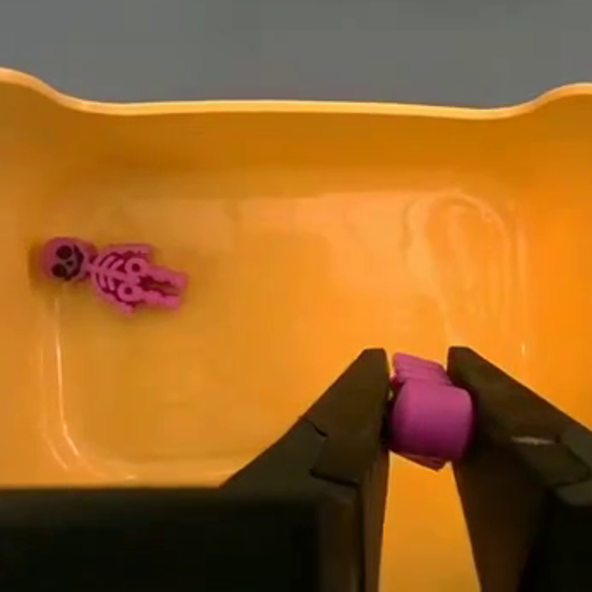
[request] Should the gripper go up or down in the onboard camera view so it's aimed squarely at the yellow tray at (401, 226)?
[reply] up
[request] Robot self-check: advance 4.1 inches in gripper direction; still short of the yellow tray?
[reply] no
